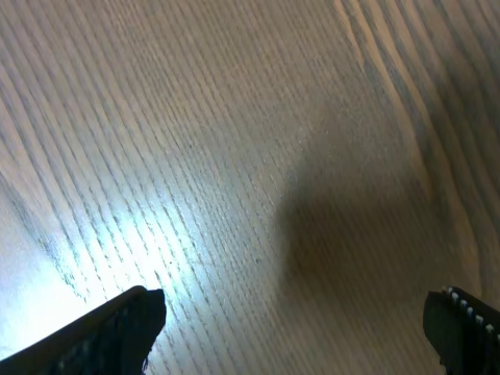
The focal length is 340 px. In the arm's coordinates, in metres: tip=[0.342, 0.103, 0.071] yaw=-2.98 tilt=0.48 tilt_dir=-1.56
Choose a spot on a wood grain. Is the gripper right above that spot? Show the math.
Wood grain: at (296, 160)
Spot straight below the gripper: (282, 255)
Gap right in the picture ~ 0.007 m
Gap up in the picture ~ 0.050 m
Picture right, in the arm's axes = (cos(yaw), sin(yaw)) = (cos(-2.98), sin(-2.98)) = (-0.987, -0.161)
Picture up, in the arm's axes = (-sin(yaw), cos(yaw)) = (0.161, -0.987)
Move = gap right * picture right + gap up * picture up = 0.007 * (-0.987, -0.161) + 0.050 * (0.161, -0.987) = (0.001, -0.050) m
Target = tip + move = (0.342, 0.103) + (0.001, -0.050) = (0.343, 0.053) m
Length of the move = sqrt(0.001**2 + (-0.050)**2) = 0.050 m
Lined up (within 0.02 m)? 0.050 >= 0.02, so no
